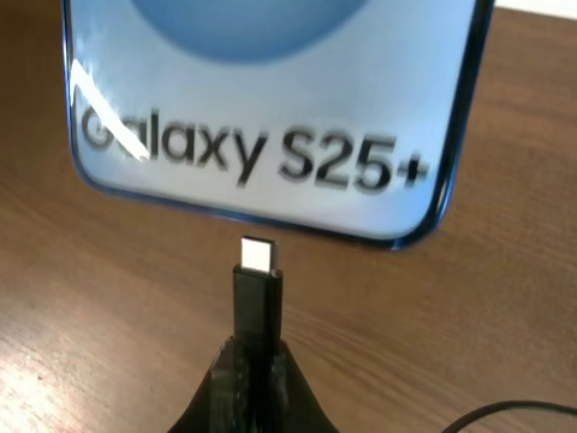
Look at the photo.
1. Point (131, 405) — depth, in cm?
It's about 38.3 centimeters away.
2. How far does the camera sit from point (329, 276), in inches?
Around 15.2 inches.
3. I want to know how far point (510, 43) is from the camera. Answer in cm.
42.1 centimeters.
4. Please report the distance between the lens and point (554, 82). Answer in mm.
It's about 402 millimeters away.
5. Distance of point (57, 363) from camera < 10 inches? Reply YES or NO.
NO
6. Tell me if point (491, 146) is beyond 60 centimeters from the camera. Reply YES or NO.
NO
